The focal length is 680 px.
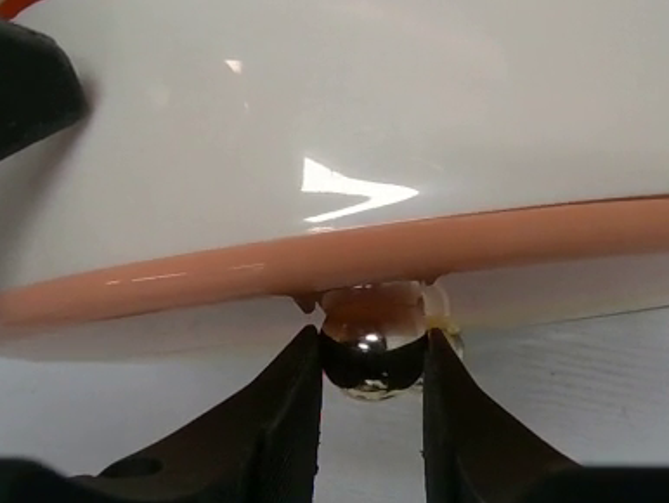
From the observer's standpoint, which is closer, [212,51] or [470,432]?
[470,432]

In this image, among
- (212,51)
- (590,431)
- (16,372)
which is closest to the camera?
(212,51)

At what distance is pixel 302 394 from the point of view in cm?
11.2

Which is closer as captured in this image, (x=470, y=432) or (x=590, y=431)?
(x=470, y=432)

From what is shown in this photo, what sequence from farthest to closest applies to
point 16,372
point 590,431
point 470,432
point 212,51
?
point 16,372, point 590,431, point 212,51, point 470,432

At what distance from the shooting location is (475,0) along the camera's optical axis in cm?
10.3

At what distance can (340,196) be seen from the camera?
0.332ft

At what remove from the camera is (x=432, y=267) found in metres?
0.105

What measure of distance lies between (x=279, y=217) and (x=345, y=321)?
0.043 m

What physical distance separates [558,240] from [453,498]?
44 millimetres

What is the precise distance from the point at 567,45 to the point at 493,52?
0.46 inches

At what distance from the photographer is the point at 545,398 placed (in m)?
0.323

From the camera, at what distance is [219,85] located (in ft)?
0.357

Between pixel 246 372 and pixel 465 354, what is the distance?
0.379 feet

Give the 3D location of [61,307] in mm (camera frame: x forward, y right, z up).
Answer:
(119, -46, -10)

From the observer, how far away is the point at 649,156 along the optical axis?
9.9 centimetres

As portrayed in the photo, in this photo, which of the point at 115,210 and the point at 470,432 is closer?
the point at 470,432

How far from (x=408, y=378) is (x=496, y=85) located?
0.216ft

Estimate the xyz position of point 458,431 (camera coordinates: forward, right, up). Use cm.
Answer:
(8.9, 1.7, -2.4)

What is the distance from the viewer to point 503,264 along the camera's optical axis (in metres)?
0.105

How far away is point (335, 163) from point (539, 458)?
51mm

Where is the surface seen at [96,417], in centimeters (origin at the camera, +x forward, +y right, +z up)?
(38.2, -12.9, -9.1)

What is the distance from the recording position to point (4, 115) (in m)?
0.108
